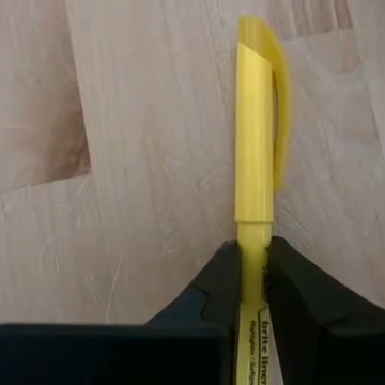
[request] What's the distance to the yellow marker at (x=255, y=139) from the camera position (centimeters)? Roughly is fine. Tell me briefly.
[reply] It's about 8 centimetres away.
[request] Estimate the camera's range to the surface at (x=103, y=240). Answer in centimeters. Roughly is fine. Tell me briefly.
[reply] Around 8 centimetres.
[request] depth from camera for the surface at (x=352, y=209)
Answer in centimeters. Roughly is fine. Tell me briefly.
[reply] About 8 centimetres from the camera.
